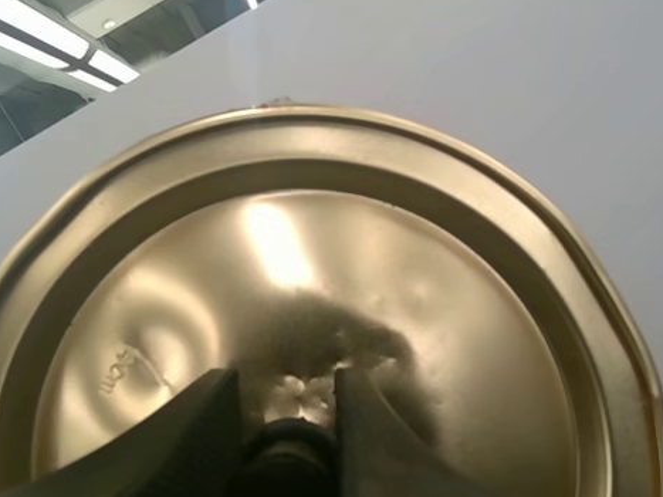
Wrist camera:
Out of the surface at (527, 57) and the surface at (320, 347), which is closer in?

surface at (320, 347)

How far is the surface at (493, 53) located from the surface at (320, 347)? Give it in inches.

11.1

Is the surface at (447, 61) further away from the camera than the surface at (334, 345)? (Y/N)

Y.

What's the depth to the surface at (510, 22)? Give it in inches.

14.1

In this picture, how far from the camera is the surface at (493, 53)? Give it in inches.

13.9

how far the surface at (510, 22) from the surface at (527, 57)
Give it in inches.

1.1

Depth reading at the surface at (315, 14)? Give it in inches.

14.6

